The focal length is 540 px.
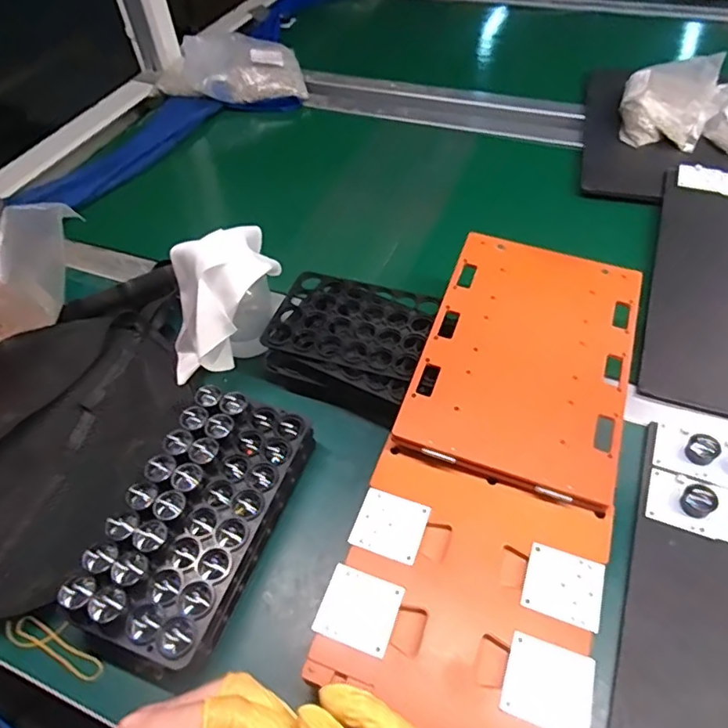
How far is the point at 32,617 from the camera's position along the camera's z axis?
0.384m

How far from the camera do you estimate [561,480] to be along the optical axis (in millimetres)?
384

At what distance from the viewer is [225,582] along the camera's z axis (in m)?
0.366

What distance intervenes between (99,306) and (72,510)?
0.665 ft

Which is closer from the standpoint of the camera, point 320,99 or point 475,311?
point 475,311

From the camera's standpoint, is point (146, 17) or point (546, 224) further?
point (146, 17)

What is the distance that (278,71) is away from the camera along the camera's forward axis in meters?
0.861

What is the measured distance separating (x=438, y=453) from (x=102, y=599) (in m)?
0.243

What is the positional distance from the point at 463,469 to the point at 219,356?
0.246 m

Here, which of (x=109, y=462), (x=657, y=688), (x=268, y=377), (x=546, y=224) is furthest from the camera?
(x=546, y=224)

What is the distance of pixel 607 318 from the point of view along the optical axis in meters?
0.463

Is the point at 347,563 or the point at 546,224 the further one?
the point at 546,224

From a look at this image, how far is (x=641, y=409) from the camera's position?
1.542 ft

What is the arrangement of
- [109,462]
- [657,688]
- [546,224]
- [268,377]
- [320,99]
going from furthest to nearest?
[320,99] > [546,224] > [268,377] > [109,462] > [657,688]

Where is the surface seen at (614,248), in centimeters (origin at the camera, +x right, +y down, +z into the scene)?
(27.8, -12.8, 60.3)

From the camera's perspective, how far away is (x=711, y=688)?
339mm

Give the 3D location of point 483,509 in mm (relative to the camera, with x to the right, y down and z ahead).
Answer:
(86, 105, 391)

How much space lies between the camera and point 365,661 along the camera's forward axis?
33.1 cm

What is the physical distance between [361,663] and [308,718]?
8.5cm

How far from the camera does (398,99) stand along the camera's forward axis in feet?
2.807

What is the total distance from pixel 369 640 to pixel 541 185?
22.31 inches

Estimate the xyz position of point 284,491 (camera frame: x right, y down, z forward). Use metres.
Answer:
(-0.064, 0.102, 0.435)

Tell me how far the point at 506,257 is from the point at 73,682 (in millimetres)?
474
